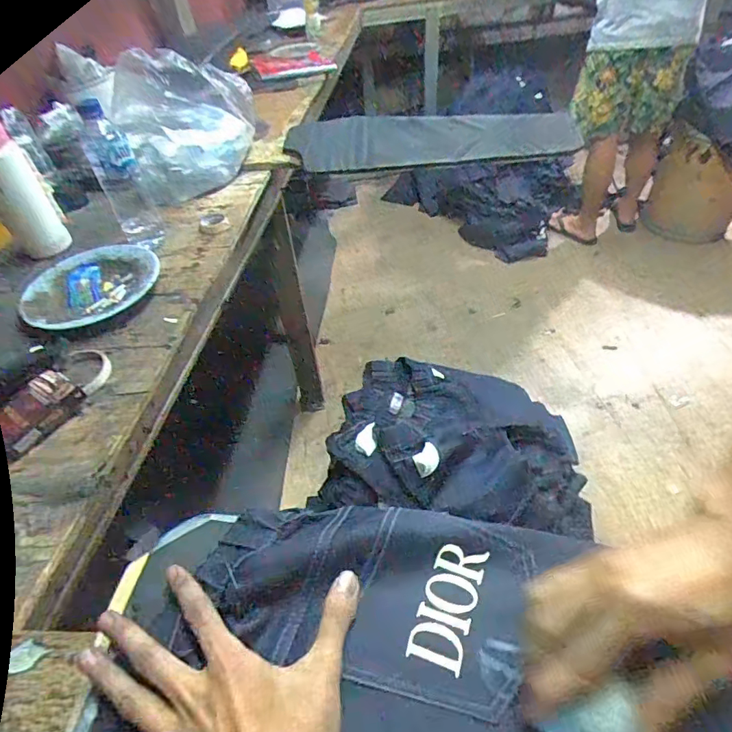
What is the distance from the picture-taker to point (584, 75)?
1683 mm

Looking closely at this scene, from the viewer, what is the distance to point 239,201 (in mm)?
926

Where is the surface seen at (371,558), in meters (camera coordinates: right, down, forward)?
(0.004, 0.146, 0.367)

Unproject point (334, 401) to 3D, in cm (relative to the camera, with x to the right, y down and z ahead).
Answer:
(-11.1, 12.5, 168.5)

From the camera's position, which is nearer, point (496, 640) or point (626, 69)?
point (496, 640)

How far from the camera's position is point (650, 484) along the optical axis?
4.528 ft

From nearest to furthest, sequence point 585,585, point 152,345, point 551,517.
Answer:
point 585,585 → point 152,345 → point 551,517

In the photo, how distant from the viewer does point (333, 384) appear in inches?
67.18

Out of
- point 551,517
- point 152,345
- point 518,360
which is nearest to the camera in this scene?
point 152,345

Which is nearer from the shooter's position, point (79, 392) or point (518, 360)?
point (79, 392)

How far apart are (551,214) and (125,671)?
2263mm

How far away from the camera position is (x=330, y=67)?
1654 mm

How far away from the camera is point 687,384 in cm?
160.6

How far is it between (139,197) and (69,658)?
0.78m

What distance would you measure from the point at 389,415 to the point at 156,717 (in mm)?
693

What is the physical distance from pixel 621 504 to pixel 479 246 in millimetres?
1241

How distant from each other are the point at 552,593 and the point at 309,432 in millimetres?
1309

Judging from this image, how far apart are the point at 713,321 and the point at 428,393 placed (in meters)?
1.46

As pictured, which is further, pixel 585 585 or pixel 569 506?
pixel 569 506

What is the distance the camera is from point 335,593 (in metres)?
0.35

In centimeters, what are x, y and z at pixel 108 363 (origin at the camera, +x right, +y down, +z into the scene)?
(-32.9, -0.3, 62.1)

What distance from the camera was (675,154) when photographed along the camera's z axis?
2.13 meters

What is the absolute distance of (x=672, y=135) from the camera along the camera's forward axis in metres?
2.08
